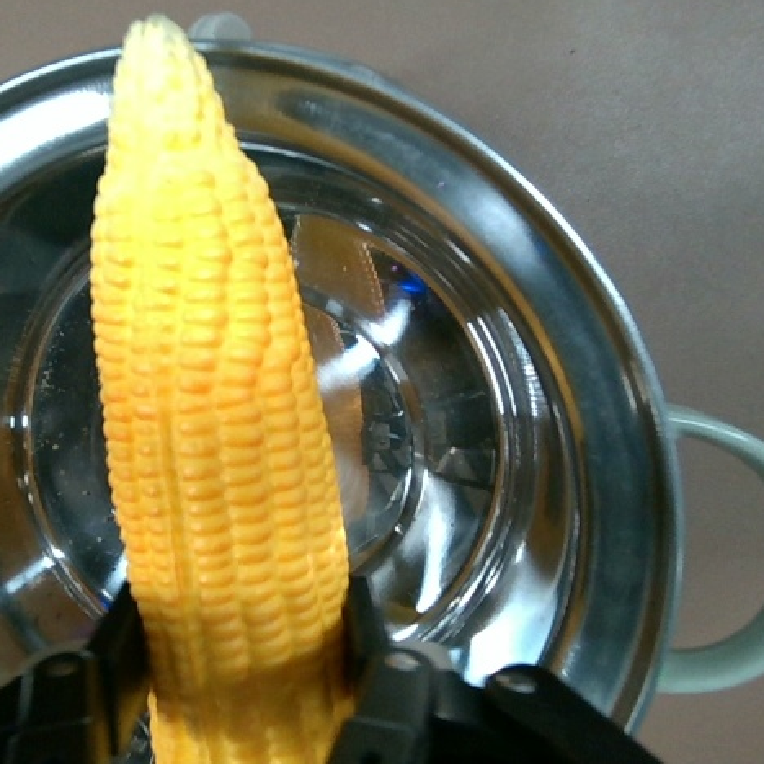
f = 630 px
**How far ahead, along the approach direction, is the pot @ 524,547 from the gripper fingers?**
~0.025 metres

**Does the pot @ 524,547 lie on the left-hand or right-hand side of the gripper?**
Right

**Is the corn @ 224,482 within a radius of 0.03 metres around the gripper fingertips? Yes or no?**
No

